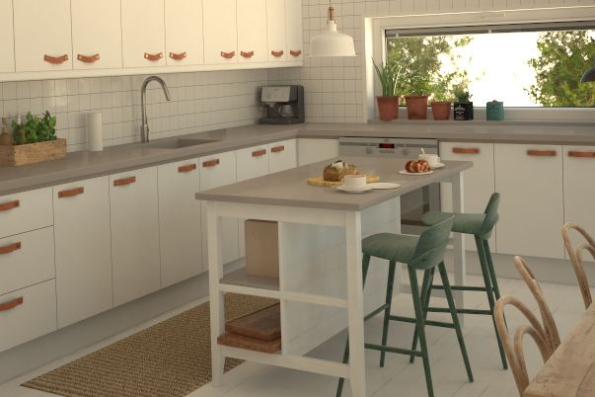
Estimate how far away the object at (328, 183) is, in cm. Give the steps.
Edge pixels: (307, 182), (378, 179)
Real span: about 33.1 cm
Span in the image = sqrt((378 - 307)^2 + (182 - 179)^2) = 71 px
Focal length: about 880 px
Depth = focal length * real span / span in the image = 880 * 33.1 / 71 = 410.3 cm
